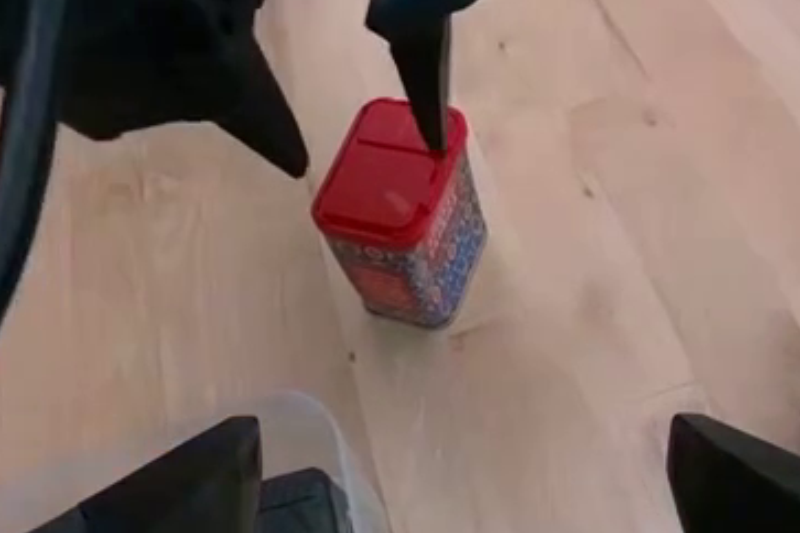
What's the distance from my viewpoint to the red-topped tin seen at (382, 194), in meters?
0.271 metres.
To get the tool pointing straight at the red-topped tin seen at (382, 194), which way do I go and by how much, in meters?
Left: 0.018 metres and up: 0.005 metres.
